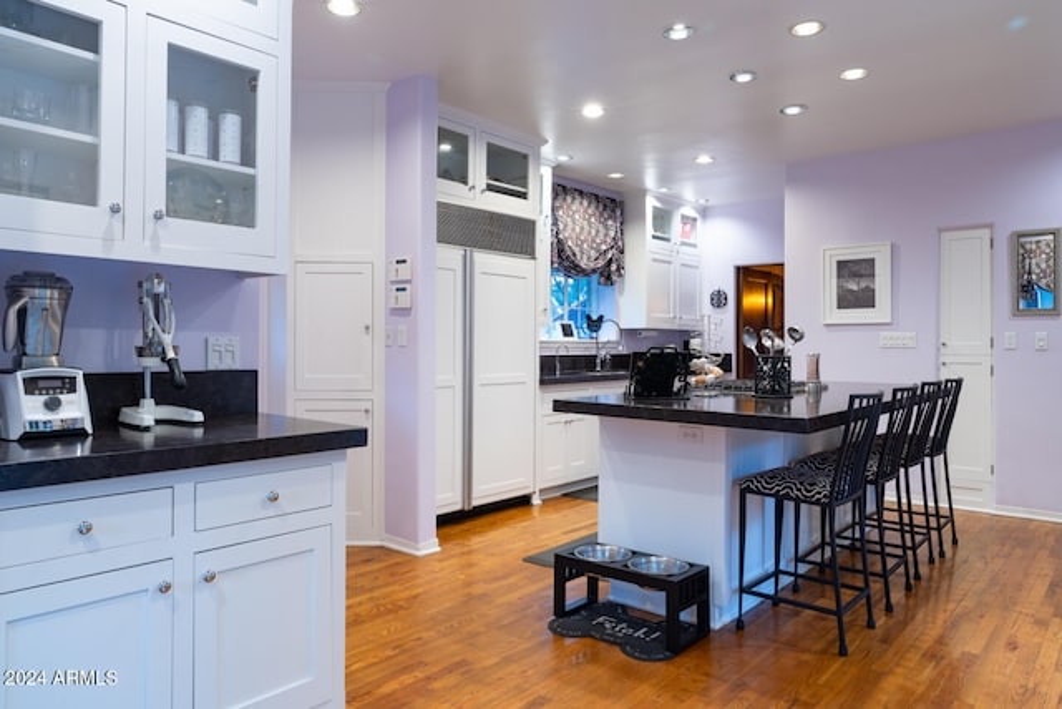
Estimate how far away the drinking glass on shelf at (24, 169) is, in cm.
171.9
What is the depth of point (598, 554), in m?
3.068
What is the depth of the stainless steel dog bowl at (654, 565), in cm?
290.2
